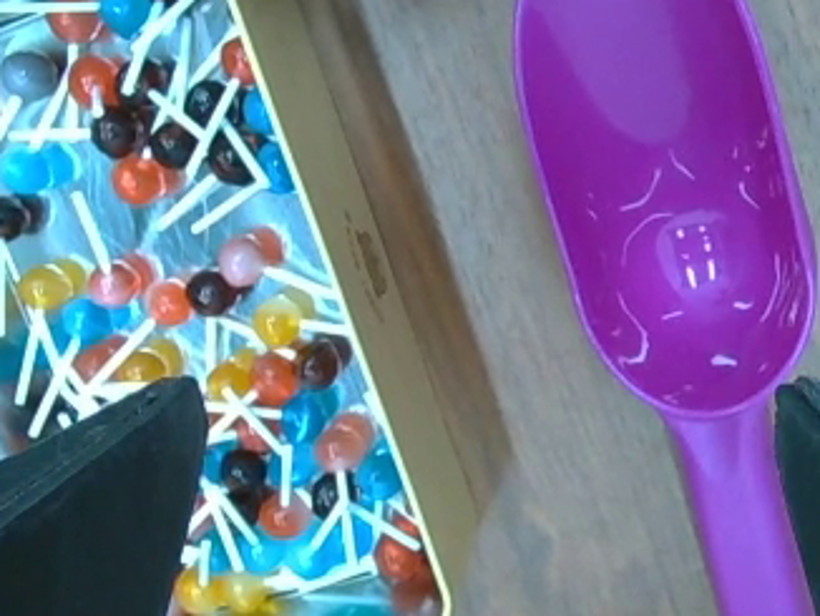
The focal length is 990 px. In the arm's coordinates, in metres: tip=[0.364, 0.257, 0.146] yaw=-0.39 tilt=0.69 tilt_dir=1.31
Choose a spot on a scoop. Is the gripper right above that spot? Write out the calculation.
Scoop: at (655, 126)
Spot straight below the gripper: (539, 253)
Error right in the picture ≈ 0.030 m
Error up in the picture ≈ 0.036 m
Picture right, in the arm's axes = (cos(yaw), sin(yaw)) = (cos(-0.39), sin(-0.39)) = (0.925, -0.380)
Picture up, in the arm's axes = (-sin(yaw), cos(yaw)) = (0.380, 0.925)
Move = error right × picture right + error up × picture up = 0.030 × (0.925, -0.380) + 0.036 × (0.380, 0.925) = (0.041, 0.022) m
Target = tip + move = (0.364, 0.257) + (0.041, 0.022) = (0.405, 0.279) m
Distance to move = √(0.041² + 0.022²) = 0.047 m
Lined up (within 0.02 m)? 0.047 ≥ 0.02, so no
